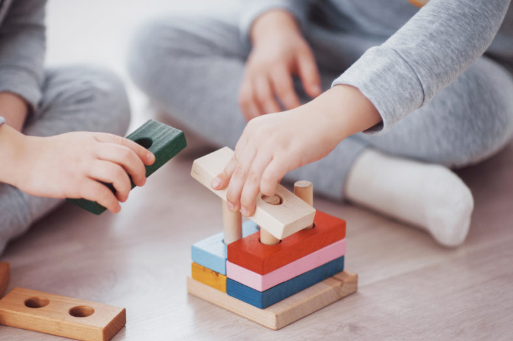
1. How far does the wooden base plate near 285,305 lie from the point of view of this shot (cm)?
78.1 centimeters.
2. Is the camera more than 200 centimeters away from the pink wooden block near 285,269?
nope
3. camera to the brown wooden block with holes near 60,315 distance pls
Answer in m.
It's roughly 0.781 meters from the lens.
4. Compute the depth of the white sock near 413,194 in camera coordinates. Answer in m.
Around 0.912 meters.
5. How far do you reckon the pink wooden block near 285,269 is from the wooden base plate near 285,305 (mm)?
Somewhere around 30 millimeters.
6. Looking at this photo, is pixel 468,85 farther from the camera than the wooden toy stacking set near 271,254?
yep
